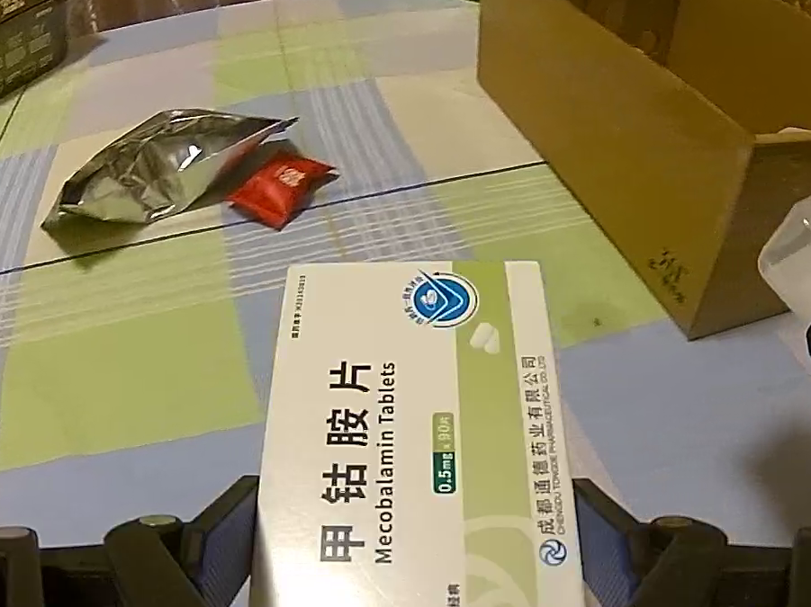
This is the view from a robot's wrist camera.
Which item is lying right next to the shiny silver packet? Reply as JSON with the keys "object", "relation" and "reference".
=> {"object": "small red packet", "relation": "next to", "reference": "shiny silver packet"}
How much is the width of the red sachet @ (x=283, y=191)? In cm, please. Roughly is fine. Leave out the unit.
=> 4
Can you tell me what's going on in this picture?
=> A gripper holds a white and green box of Mecobalamin Tablets above a checked cloth, with a silver packet, a small red packet and an open cardboard box nearby.
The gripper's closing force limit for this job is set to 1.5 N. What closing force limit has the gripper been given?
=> 1.5 N
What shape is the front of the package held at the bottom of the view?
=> Its front is a rectangle.
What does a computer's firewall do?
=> It filters network traffic to block unwanted connections.
